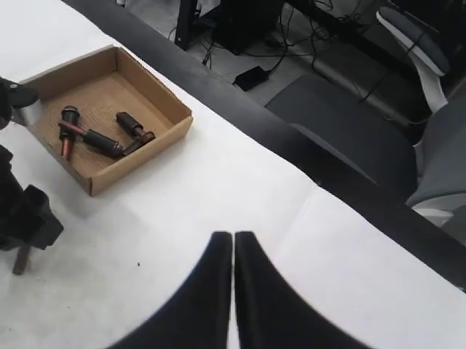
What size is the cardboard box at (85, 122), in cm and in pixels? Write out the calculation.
Actual span ≈ 16.2 cm
Endpoints: (47, 148), (153, 77)
Apparent span = sqrt((153 - 47)^2 + (148 - 77)^2) = 128 px
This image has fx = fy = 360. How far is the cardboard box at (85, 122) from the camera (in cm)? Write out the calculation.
Distance from the camera = focal length * actual span / apparent span = 360 * 16.2 / 128 = 45.6 cm
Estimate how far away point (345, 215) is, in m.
0.49
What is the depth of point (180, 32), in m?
1.60
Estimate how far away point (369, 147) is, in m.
1.04
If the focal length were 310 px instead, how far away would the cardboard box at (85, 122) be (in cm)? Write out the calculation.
Distance from the camera = focal length * actual span / apparent span = 310 * 16.2 / 128 = 39.2 cm
